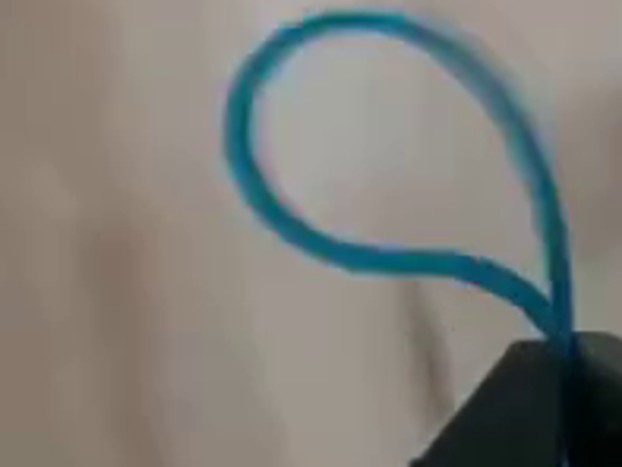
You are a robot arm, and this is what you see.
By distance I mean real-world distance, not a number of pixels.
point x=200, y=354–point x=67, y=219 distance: 4 centimetres
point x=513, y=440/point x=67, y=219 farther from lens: Point x=67, y=219
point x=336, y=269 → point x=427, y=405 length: 3 centimetres
